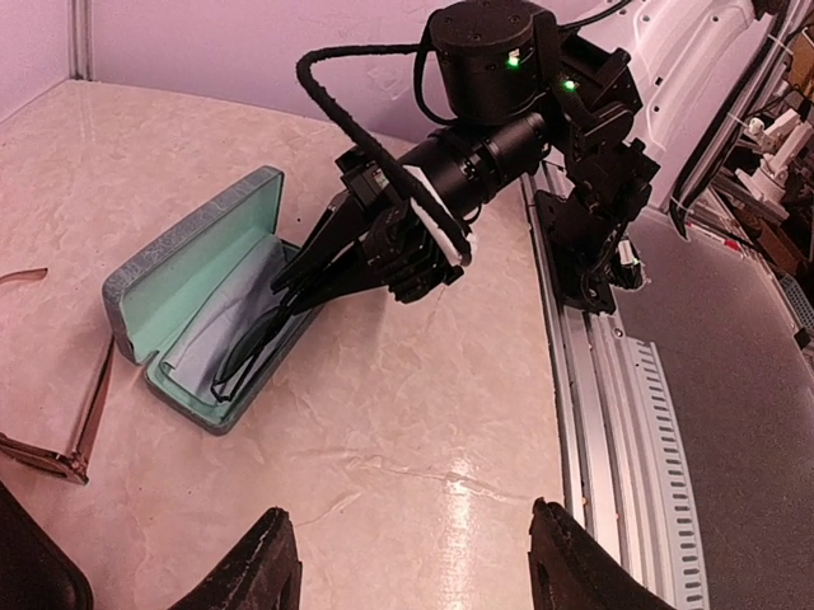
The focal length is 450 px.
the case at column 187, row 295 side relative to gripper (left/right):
left
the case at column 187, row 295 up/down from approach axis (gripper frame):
2.6 centimetres down
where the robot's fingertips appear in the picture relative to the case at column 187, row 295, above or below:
below
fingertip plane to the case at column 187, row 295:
18.4 centimetres
